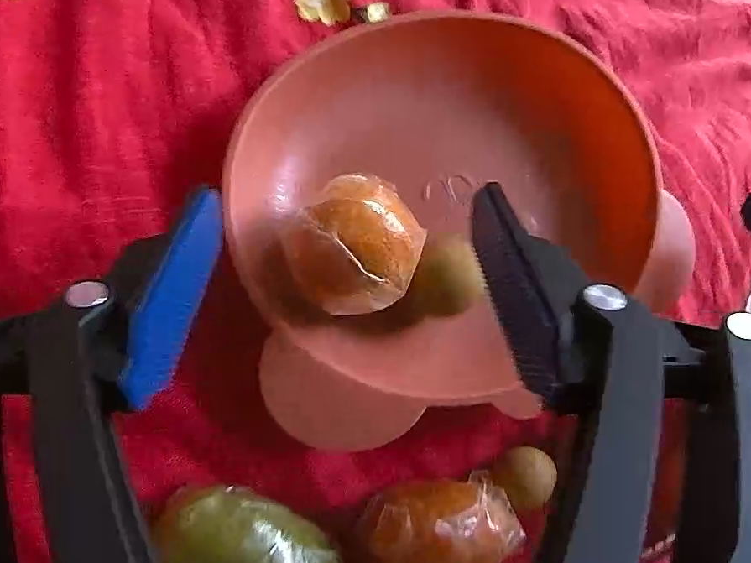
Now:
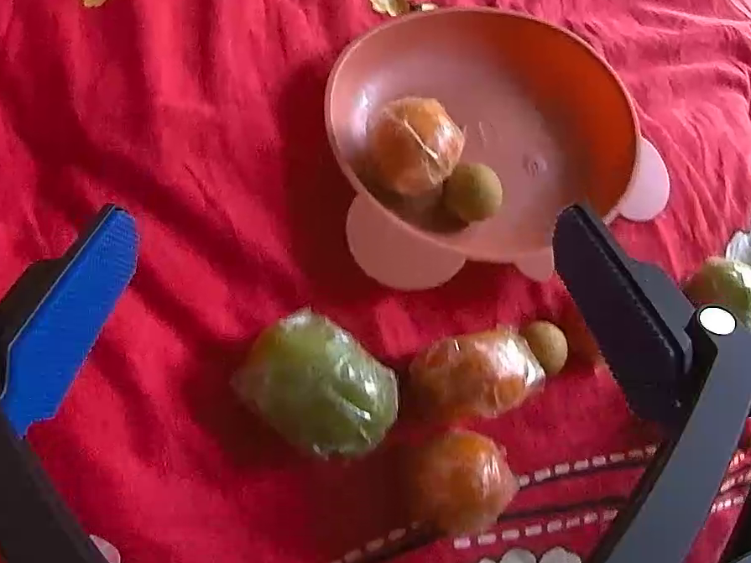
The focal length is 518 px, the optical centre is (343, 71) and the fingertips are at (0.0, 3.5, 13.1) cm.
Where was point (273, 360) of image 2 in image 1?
[178, 553]
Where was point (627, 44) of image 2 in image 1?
[637, 39]
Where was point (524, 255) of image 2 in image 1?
[503, 390]
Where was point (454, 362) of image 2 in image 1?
[408, 547]
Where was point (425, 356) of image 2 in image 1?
[374, 528]
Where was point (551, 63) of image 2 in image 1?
[544, 79]
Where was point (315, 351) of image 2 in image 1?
[228, 550]
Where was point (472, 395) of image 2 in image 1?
out of view
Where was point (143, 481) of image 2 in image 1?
out of view
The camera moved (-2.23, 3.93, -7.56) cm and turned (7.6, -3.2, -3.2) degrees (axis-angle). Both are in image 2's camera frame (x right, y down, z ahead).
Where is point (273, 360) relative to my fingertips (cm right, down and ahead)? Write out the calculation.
Same point in image 1: (178, 553)
Lens distortion: too large to triangulate
Estimated depth: about 14.4 cm
Right of the camera: about -2.2 cm
Down from the camera: about 9.1 cm
From the fingertips = (right, down, depth) - fingertips = (-2.2, 9.1, 14.4) - (0.0, 3.5, 13.1) = (-2.2, 5.6, 1.3) cm
Would the fingertips close on that exact spot? no
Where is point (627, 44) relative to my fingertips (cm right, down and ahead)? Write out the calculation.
Same point in image 1: (637, 39)
Lens distortion: noticeable, but triangulation still works here
With the camera's turn undone = (637, 39) rotated by (-7.6, 3.2, 3.2) degrees = (677, 126)
Shift in y = 126 - 44 = 82 px
Pixels from centre = 126 - 71 = 55 px
Depth = (focal length * move down - pixels from centre * move ahead) / shift = (518 * 3.93 - 55 * (-7.56)) / 82 = (2035.74 - (-415.8)) / 82 = 2451.54 / 82 = 29.9 cm
Right of the camera: about 18.4 cm
Down from the camera: about -1.7 cm
From the fingertips = (right, down, depth) - fingertips = (18.4, -1.7, 29.9) - (0.0, 3.5, 13.1) = (18.4, -5.2, 16.8) cm
Would the fingertips close on that exact spot? no
